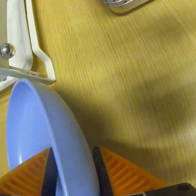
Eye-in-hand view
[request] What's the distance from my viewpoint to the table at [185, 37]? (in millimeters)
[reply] 153mm
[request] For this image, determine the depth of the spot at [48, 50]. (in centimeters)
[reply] 23.5cm
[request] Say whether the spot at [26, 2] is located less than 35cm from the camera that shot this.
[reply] Yes
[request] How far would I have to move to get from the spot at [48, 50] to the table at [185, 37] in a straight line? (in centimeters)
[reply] 17.6cm
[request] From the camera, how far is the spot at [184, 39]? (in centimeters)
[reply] 15.4cm
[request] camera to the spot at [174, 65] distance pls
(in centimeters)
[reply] 15.8cm
